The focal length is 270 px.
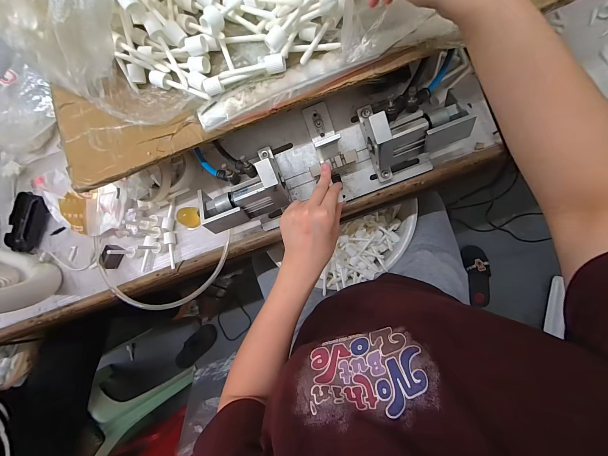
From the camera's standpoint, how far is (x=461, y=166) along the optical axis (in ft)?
1.333

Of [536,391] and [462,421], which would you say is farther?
[536,391]

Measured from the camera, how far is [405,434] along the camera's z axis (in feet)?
0.639

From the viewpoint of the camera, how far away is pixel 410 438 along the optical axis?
19.0cm

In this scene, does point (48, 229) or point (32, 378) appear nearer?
point (48, 229)

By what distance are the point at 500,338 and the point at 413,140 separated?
0.804 feet

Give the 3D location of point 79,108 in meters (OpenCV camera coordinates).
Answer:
(-0.314, -0.167, 0.372)

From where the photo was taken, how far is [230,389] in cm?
34.1

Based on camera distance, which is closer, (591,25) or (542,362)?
(542,362)

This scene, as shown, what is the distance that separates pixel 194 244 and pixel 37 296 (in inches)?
11.65

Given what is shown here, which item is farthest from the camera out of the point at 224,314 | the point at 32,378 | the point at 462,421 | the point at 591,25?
the point at 224,314

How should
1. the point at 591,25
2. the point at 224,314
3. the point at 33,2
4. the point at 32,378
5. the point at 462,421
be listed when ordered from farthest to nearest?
1. the point at 224,314
2. the point at 32,378
3. the point at 591,25
4. the point at 33,2
5. the point at 462,421

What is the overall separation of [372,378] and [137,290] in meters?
0.429

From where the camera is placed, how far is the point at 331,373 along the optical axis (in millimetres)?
267

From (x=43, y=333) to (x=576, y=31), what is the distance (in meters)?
1.359

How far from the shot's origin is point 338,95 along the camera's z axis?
0.385 metres

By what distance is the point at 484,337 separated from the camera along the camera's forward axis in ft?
0.797

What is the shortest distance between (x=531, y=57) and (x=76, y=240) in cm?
71.4

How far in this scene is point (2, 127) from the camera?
1.581 feet

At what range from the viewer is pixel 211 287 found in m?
1.148

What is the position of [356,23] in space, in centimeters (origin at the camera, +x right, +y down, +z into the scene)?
(5.7, -22.3, 29.0)

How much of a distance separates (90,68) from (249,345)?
1.268ft

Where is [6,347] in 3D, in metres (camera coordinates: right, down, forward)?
(-0.793, 0.318, 0.708)
